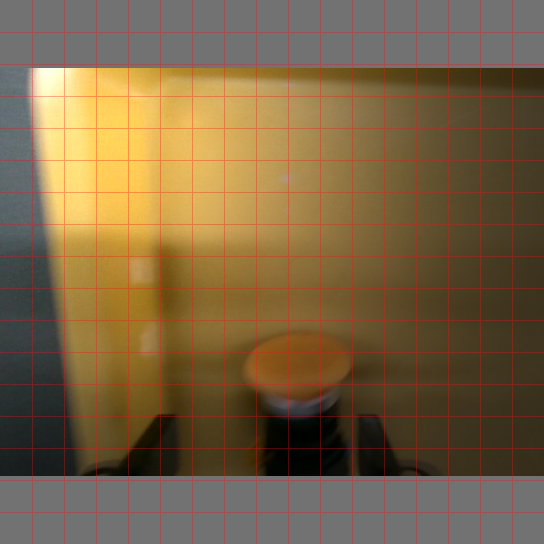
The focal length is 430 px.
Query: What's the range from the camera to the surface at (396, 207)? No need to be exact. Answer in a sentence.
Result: The surface at (396, 207) appears at a camera distance of 16 cm.
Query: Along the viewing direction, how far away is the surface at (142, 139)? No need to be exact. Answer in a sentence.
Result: From the look of it, the surface at (142, 139) is 16 cm from the camera.
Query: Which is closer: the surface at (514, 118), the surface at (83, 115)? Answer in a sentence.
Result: Comparing the surface at (514, 118) with the surface at (83, 115), the nearer to the camera is the surface at (83, 115).
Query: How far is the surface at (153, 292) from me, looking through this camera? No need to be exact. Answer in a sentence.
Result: The image puts the surface at (153, 292) at a depth of 17 cm.
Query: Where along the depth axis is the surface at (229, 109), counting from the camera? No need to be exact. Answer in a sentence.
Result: Relative to the camera, the surface at (229, 109) sits at a depth of 16 cm.
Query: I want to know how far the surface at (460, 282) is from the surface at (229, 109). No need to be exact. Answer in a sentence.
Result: The 3D distance between the surface at (460, 282) and the surface at (229, 109) comes to 11 cm.
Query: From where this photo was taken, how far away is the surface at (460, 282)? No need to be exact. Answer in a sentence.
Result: The surface at (460, 282) has a depth from the camera of 17 cm.
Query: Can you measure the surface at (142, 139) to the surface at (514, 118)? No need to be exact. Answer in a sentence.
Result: The 3D distance between the surface at (142, 139) and the surface at (514, 118) comes to 13 cm.
